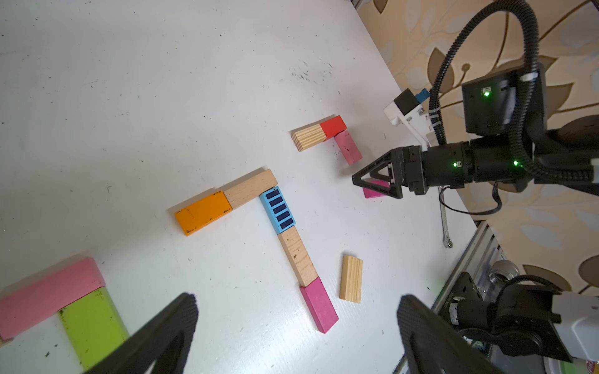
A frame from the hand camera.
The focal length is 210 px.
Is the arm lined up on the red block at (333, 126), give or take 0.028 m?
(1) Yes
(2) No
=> 2
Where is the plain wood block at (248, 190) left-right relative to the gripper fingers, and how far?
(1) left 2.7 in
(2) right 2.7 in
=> 1
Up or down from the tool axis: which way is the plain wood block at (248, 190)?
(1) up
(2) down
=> 2
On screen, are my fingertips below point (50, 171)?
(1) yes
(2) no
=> 1
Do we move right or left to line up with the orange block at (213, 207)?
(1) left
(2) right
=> 1
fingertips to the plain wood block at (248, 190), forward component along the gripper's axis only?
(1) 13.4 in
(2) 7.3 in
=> 2
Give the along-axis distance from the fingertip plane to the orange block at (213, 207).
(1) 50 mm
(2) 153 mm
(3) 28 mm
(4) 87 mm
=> 2
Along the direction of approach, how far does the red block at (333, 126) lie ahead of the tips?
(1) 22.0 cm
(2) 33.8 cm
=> 2
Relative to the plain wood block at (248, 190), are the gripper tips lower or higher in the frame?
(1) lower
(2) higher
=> 1
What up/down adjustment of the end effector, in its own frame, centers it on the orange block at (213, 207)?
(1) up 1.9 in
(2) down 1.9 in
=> 2
